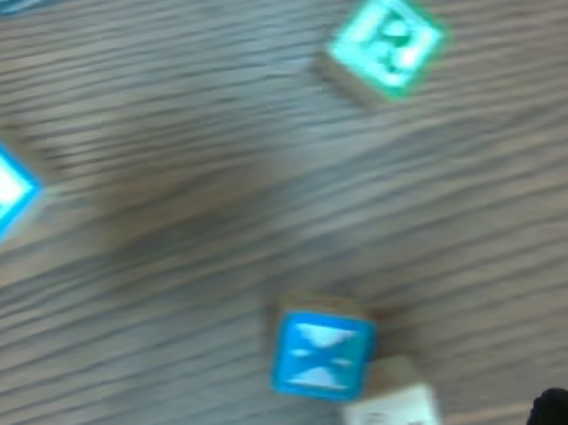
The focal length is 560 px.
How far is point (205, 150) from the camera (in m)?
0.213
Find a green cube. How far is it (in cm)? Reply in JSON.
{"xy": [382, 49], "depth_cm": 18.3}
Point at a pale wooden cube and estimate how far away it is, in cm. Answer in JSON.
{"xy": [395, 420], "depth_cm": 19.8}
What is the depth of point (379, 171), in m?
0.218
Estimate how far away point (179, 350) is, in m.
0.222
